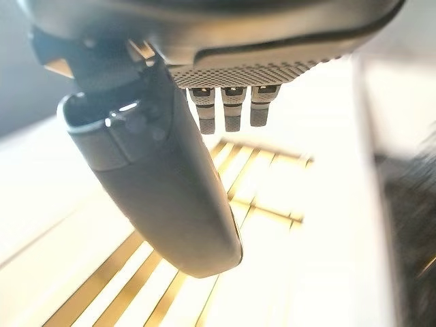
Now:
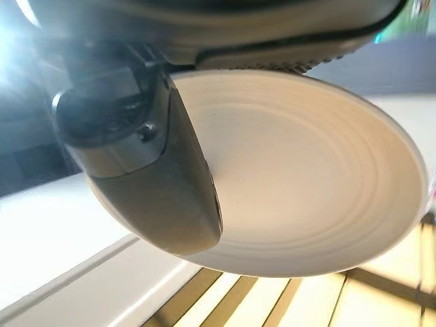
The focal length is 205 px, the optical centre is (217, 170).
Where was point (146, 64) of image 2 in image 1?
on the gripper
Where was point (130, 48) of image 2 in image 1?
on the gripper
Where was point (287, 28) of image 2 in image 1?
on the gripper
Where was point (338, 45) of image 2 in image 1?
on the gripper
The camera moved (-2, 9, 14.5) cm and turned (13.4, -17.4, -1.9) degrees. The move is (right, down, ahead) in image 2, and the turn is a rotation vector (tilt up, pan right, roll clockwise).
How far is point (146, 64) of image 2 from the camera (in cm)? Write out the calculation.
Same point in image 1: it moves with the camera, so can't triangulate
Estimated depth ~ 5.1 cm
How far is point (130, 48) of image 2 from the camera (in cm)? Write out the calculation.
Same point in image 1: it moves with the camera, so can't triangulate
Estimated depth ~ 4.9 cm
